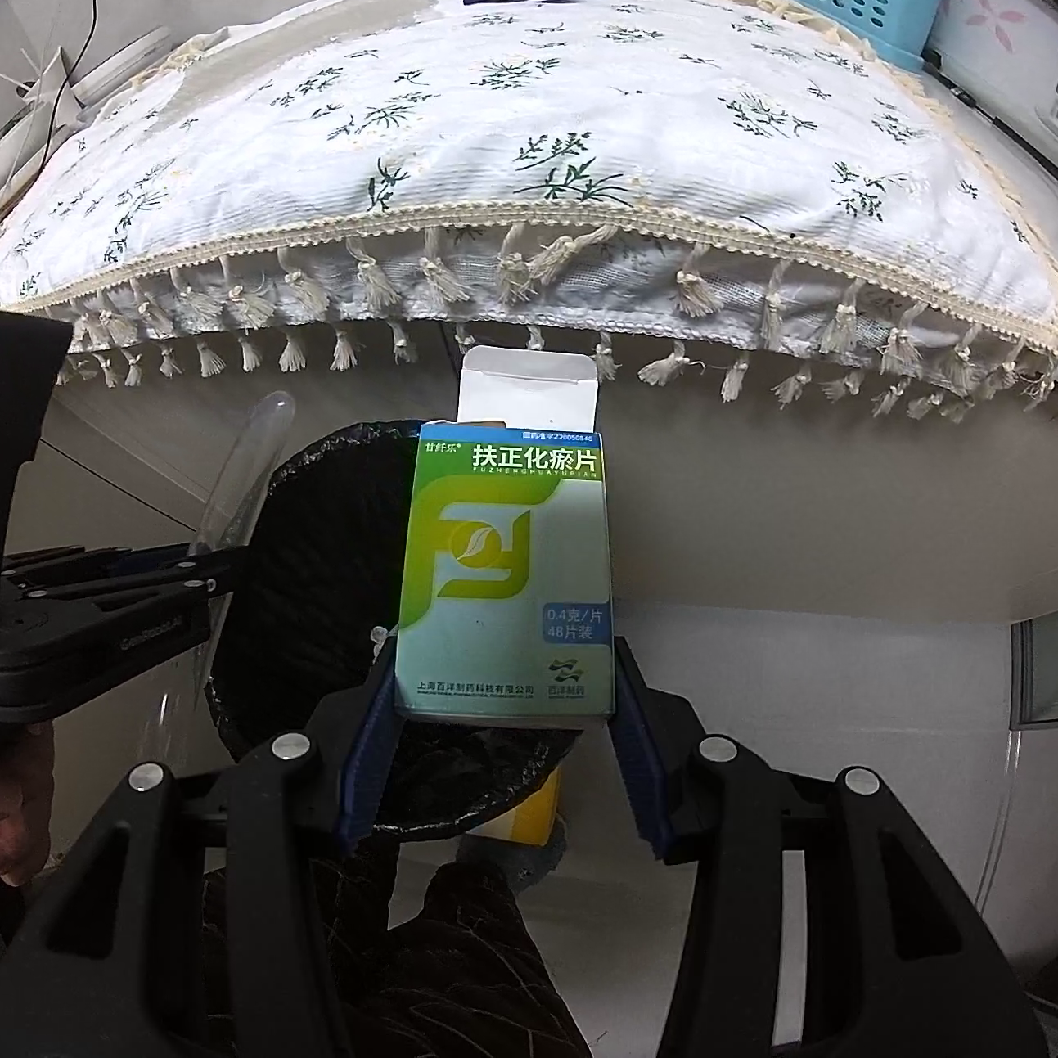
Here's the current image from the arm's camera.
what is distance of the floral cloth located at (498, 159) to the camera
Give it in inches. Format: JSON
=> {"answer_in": 5.1}
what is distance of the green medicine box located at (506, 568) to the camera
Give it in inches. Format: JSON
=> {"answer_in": 4.5}
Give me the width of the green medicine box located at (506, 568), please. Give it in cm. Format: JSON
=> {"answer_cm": 4.7}
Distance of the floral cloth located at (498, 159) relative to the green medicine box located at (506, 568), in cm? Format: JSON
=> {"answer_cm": 12.7}
